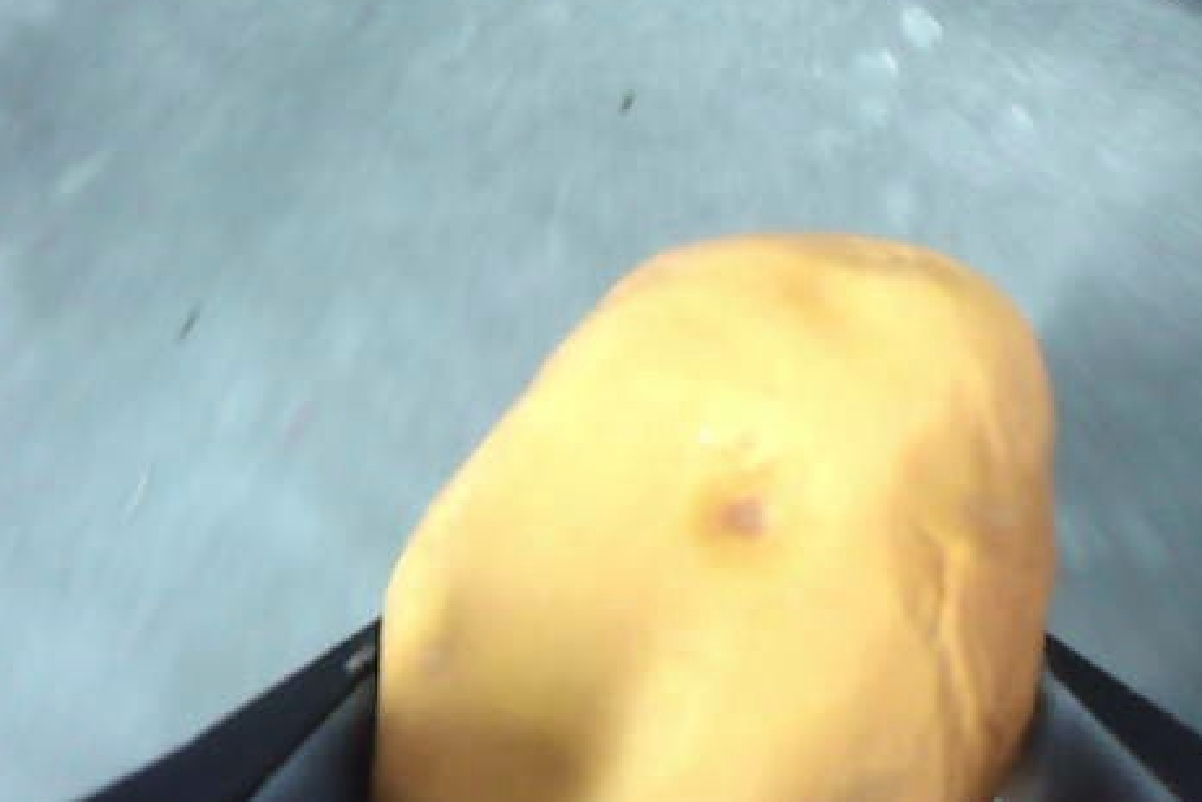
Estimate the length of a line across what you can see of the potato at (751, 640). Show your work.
Real span ≈ 5.8 cm
Opposite edges: (381, 640), (1041, 640)
Span in the image = 1041 − 381 = 660 px
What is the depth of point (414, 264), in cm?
28.5
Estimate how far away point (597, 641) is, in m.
0.089
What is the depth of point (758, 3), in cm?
27.9
